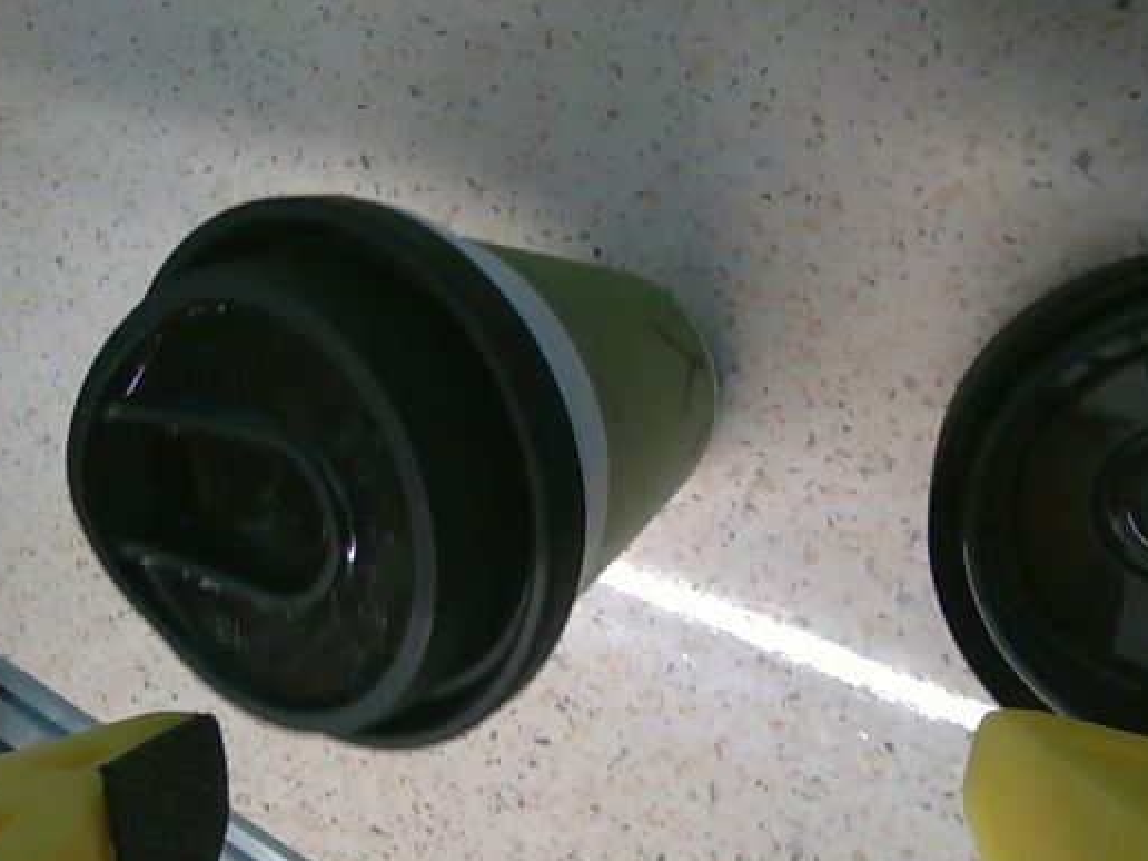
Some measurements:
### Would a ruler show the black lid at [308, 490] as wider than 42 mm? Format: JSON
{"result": true}

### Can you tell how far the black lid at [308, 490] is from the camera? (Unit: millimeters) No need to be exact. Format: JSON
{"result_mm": 122}

